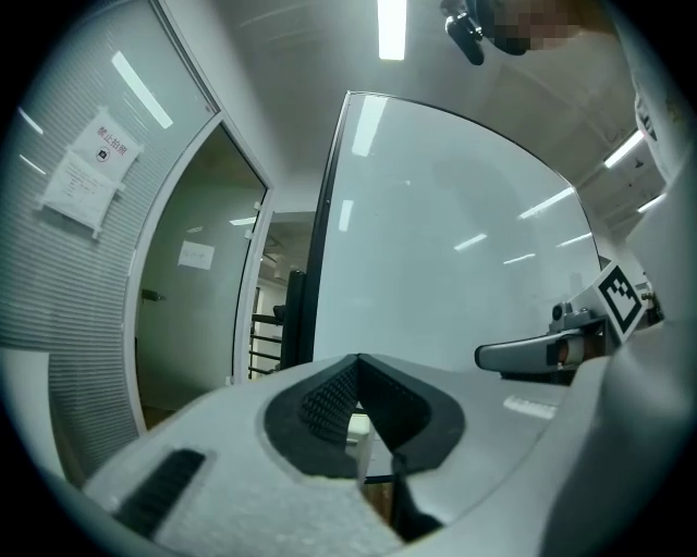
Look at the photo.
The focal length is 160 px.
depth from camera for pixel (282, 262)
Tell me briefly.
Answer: Maybe 241.8 cm.
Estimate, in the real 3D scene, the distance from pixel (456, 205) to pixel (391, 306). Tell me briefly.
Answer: Approximately 21.8 cm.
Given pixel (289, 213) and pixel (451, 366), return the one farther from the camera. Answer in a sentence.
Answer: Pixel (289, 213) sits farther back.
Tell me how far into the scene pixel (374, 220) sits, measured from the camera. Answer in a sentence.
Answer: The depth is 23.5 cm.
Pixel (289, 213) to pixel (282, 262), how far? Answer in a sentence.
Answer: That's roughly 95.8 cm.
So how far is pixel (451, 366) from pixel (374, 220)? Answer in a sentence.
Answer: The distance is about 24.2 cm.
